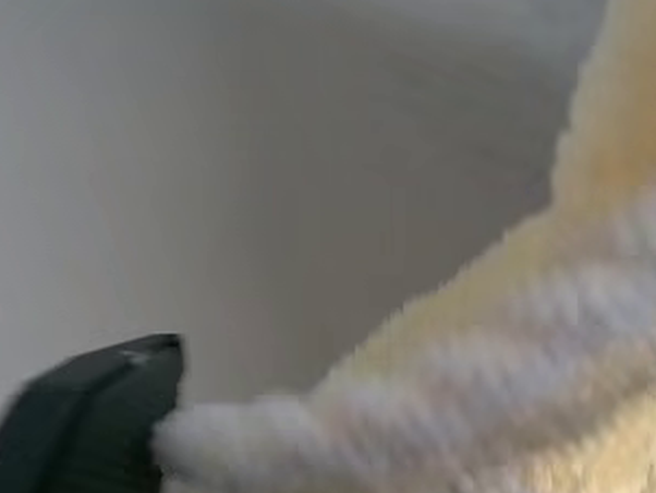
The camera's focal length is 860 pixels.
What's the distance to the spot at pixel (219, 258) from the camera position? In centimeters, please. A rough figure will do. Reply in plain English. In this image, the depth of the spot at pixel (219, 258) is roughly 19 cm.
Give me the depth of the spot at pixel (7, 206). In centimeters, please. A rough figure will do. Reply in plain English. The distance between the lens and the spot at pixel (7, 206) is 20 cm.
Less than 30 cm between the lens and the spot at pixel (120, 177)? Yep.
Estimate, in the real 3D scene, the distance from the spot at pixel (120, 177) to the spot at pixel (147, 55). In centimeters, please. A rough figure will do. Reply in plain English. From the spot at pixel (120, 177) to the spot at pixel (147, 55) it is 6 cm.
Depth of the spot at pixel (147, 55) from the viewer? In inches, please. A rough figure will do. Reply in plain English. The spot at pixel (147, 55) appears at a camera distance of 10 in.
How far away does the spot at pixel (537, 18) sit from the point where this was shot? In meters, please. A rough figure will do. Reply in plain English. The camera sees the spot at pixel (537, 18) at a depth of 0.30 m.
